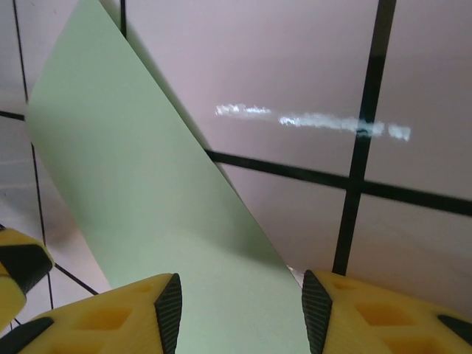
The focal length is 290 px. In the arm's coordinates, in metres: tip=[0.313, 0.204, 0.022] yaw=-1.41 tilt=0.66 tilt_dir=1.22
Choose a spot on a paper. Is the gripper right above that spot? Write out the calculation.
Paper: at (133, 191)
Spot straight below the gripper: (262, 271)
Offset right in the picture ~ -0.069 m
Offset up in the picture ~ 0.023 m
Picture right, in the arm's axes = (cos(yaw), sin(yaw)) = (cos(-1.41), sin(-1.41)) = (0.160, -0.987)
Picture up, in the arm's axes = (-sin(yaw), cos(yaw)) = (0.987, 0.160)
Move = offset right * picture right + offset up * picture up = -0.069 * (0.160, -0.987) + 0.023 * (0.987, 0.160) = (0.012, 0.072) m
New position = tip + move = (0.313, 0.204) + (0.012, 0.072) = (0.325, 0.276) m
Length of the move = sqrt(0.012**2 + 0.072**2) = 0.073 m
Lined up (within 0.02 m)? 0.073 >= 0.02, so no
